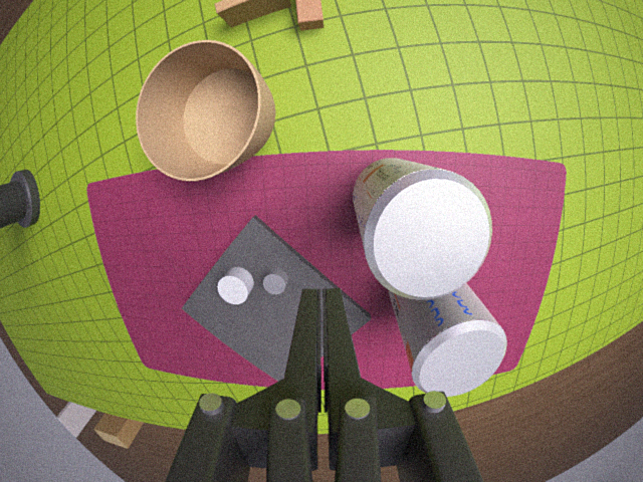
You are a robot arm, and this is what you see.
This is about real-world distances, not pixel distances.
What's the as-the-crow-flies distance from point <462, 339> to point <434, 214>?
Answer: Around 3 inches.
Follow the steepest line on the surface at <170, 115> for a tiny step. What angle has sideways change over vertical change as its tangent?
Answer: Around 6°.
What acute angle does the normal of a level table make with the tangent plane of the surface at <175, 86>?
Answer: Around 5°.
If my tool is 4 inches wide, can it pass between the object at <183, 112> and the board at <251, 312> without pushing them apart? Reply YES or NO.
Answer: NO.
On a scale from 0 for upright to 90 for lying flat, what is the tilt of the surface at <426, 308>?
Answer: Around 0°.
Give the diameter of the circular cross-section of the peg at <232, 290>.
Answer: Around 1 inch.
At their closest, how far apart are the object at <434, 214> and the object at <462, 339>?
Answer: Around 1 inch.
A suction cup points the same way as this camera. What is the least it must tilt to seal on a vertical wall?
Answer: Around 70°.
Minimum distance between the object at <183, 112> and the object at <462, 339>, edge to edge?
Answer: Around 6 inches.
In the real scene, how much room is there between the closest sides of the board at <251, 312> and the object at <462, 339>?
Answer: Around 1 inch.
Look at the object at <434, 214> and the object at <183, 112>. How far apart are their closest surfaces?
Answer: Around 3 inches.
